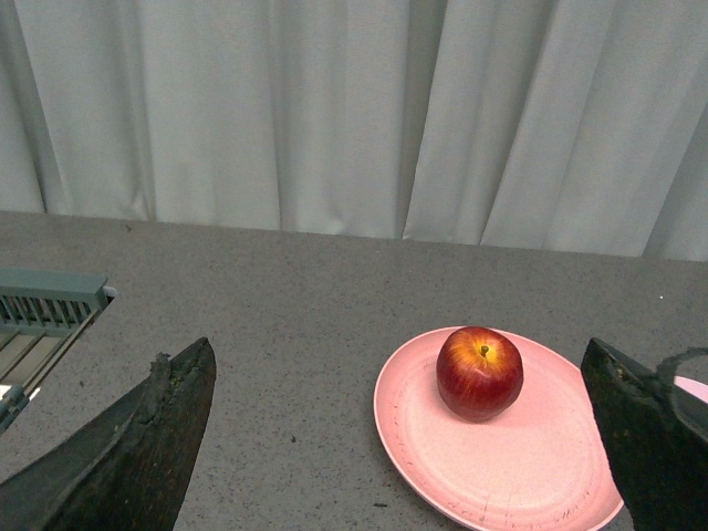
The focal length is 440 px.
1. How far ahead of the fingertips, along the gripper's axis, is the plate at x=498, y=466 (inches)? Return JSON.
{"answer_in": 6.5}
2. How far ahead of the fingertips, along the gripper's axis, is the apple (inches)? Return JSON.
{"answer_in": 8.2}
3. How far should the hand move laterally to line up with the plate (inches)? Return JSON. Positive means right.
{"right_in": 4.5}
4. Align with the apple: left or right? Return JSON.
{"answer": "right"}
